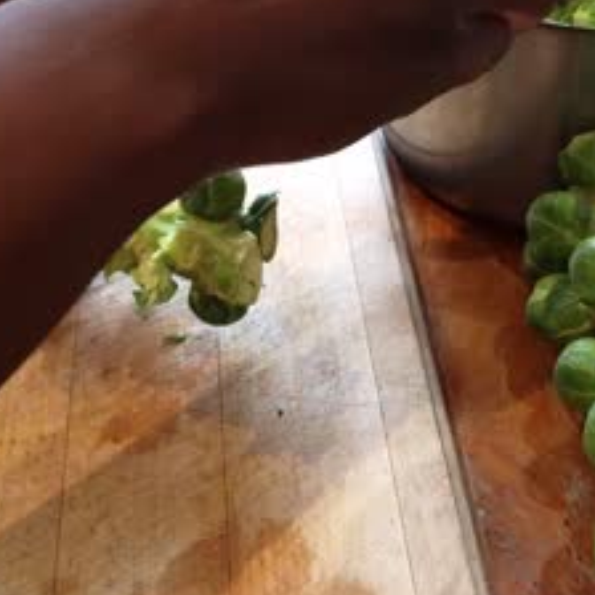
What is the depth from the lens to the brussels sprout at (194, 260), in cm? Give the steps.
Edges: (107, 263), (265, 263)
True size parallel to the image plane ≈ 10.3 cm
Size in the image = 265 − 107 = 158 px
Focal length ≈ 1170 px
Distance = focal length × true size / size in the image = 1170 × 10.3 / 158 = 76.3 cm
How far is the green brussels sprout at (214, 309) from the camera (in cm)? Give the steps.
Edges: (188, 295), (244, 316)
True size parallel to the image plane ≈ 4.0 cm
Size in the image = √((244 − 188)² + (316 − 295)²) = 60 px
Distance = focal length × true size / size in the image = 1170 × 4.0 / 60 = 78.0 cm
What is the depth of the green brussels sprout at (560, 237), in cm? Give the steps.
Edges: (557, 190), (557, 272)
True size parallel to the image plane ≈ 5.3 cm
Size in the image = 272 − 190 = 82 px
Distance = focal length × true size / size in the image = 1170 × 5.3 / 82 = 75.6 cm
